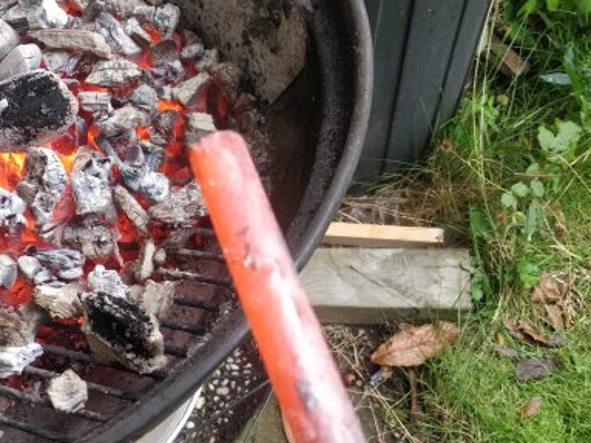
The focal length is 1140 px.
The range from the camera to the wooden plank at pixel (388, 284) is 1.40 m.
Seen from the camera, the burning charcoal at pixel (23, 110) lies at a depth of 0.95 m.
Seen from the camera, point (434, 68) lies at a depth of 1.38 m.
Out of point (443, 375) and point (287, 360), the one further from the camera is point (443, 375).
